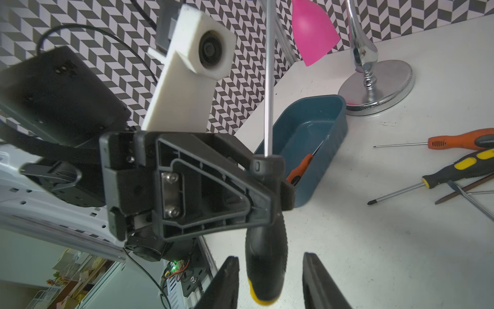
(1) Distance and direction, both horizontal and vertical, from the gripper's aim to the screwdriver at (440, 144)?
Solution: Right 25.0 centimeters and up 0.1 centimeters
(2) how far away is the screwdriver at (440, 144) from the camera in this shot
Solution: 23.9 centimeters
